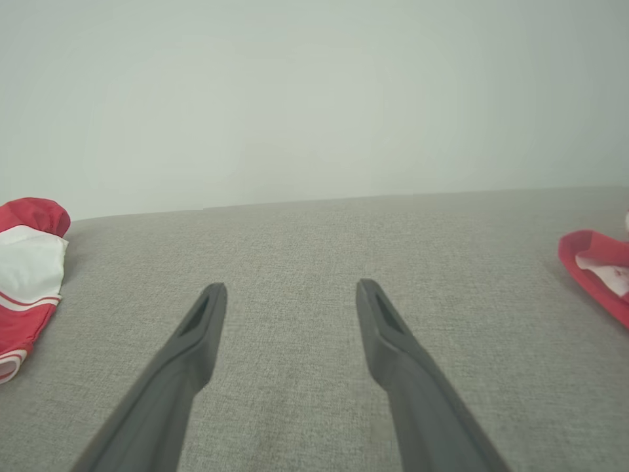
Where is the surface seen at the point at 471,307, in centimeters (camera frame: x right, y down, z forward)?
(9.8, 4.5, 20.8)

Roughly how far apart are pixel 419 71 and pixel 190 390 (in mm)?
526

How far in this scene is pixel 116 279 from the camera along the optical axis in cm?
28.9

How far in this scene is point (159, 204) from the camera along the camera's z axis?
2.250ft

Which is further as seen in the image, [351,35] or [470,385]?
[351,35]

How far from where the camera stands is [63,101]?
618 millimetres

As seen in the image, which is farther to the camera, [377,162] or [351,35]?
[377,162]

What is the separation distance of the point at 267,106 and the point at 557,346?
20.11 inches

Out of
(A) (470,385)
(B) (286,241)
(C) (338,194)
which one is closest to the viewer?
(A) (470,385)

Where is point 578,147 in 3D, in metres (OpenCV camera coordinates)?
(0.370, -0.124, 0.484)

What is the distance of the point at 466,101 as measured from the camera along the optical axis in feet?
1.62

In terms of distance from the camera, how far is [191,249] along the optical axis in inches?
12.79

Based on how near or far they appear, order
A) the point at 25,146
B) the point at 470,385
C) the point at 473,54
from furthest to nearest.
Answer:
the point at 25,146 → the point at 473,54 → the point at 470,385

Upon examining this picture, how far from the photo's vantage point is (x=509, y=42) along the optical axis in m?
0.45

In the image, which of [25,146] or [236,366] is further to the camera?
[25,146]

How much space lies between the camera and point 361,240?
29.8 cm

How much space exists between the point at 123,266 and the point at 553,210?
1.363 feet

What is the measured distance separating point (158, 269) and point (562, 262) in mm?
319

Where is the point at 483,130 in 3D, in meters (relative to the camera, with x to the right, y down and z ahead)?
(0.245, -0.153, 0.504)

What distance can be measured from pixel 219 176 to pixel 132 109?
20.2 cm

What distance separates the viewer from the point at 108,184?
0.69 meters

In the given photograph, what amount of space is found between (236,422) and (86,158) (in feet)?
2.41

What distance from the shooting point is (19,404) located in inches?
6.96
